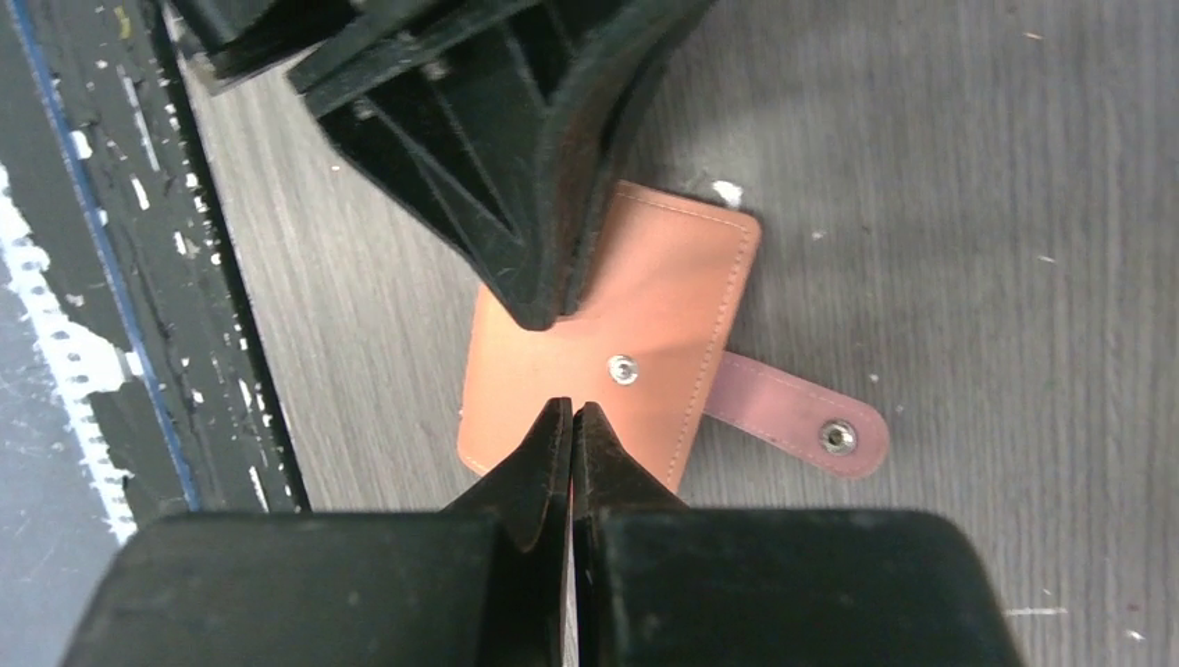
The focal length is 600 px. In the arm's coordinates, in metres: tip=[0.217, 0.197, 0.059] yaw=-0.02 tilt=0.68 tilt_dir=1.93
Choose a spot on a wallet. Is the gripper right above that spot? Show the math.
Wallet: at (631, 355)
Spot straight below the gripper: (602, 377)
Gap right in the picture ≈ 0.009 m
Gap up in the picture ≈ 0.007 m
Picture right, in the arm's axes = (cos(yaw), sin(yaw)) = (cos(-0.02), sin(-0.02)) = (1.000, -0.020)
Picture up, in the arm's axes = (-sin(yaw), cos(yaw)) = (0.020, 1.000)
Move = gap right * picture right + gap up * picture up = 0.009 * (1.000, -0.020) + 0.007 * (0.020, 1.000) = (0.009, 0.007) m
Goal = tip + move = (0.217, 0.197) + (0.009, 0.007) = (0.226, 0.204) m
Distance to move = sqrt(0.009^2 + 0.007^2) = 0.011 m
Lined up (within 0.02 m)? 0.011 < 0.02, so yes
